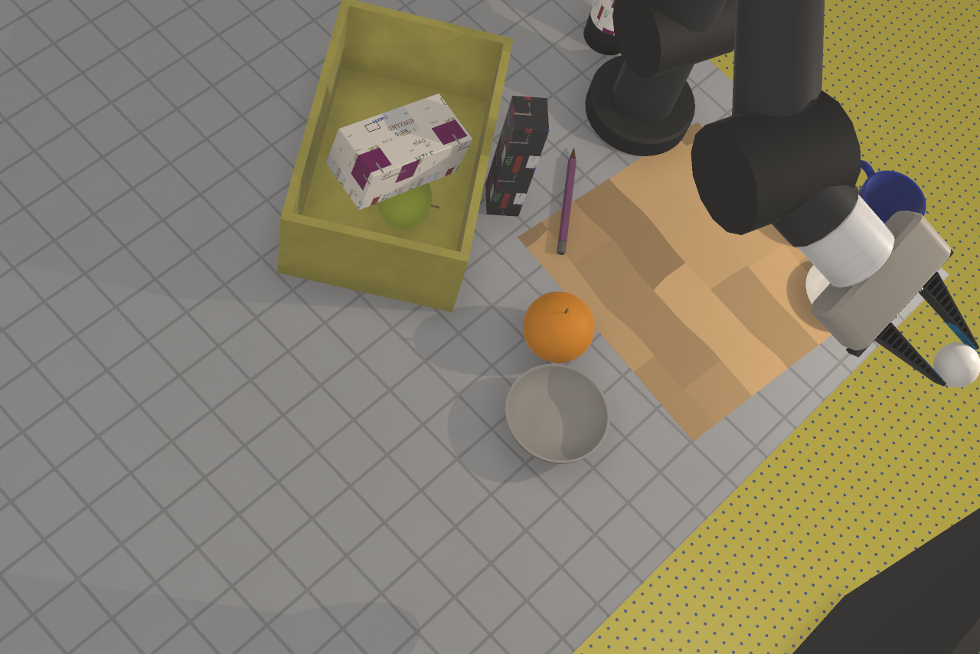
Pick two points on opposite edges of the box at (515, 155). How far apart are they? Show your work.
Real size ≈ 4.8 cm
Opposite edges: (496, 150), (537, 162)
Apparent size = √((537 − 496)² + (162 − 150)²) = 43 px
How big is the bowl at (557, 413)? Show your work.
Real size ≈ 11.3 cm
Opposite edges: (506, 413), (609, 413)
Apparent size = 609 − 506 = 103 px
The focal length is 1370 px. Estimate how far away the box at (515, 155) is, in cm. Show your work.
Distance from the camera = focal length × real size / apparent size = 1370 × 4.8 / 43 = 152.9 cm
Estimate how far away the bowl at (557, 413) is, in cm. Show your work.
Distance from the camera = focal length × real size / apparent size = 1370 × 11.3 / 103 = 150.3 cm
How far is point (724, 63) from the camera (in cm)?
282.9
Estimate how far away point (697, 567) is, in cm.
234.1
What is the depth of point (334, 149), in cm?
147.0
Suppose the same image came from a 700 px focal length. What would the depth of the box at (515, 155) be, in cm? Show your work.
Distance from the camera = focal length × real size / apparent size = 700 × 4.8 / 43 = 78.1 cm
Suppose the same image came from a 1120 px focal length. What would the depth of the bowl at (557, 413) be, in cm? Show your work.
Distance from the camera = focal length × real size / apparent size = 1120 × 11.3 / 103 = 122.9 cm
